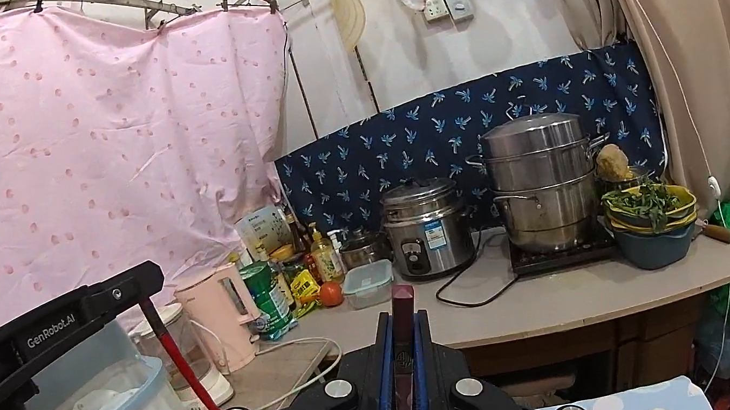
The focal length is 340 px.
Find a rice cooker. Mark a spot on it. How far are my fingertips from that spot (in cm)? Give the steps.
Where the fingertips would meet: at (407, 333), depth ≈ 12.9 cm
Rice cooker: at (427, 227), depth ≈ 91.4 cm
Ahead = object depth - fingertip depth = 91.4 - 12.9 = 78.5 cm
Right of the fingertips ≈ 6.2 cm
Down from the fingertips ≈ -7.3 cm
Straight-line distance = sqrt(ahead^2 + right^2 + down^2) = sqrt(78.5^2 + 6.2^2 + (-7.3)^2) = 79.1 cm
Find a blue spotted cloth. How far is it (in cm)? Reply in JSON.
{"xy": [334, 181], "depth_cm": 126.7}
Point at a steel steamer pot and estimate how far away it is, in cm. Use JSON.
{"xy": [538, 159], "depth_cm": 70.3}
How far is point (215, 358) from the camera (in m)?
0.691
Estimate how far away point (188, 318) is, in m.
0.648
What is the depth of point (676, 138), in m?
0.754
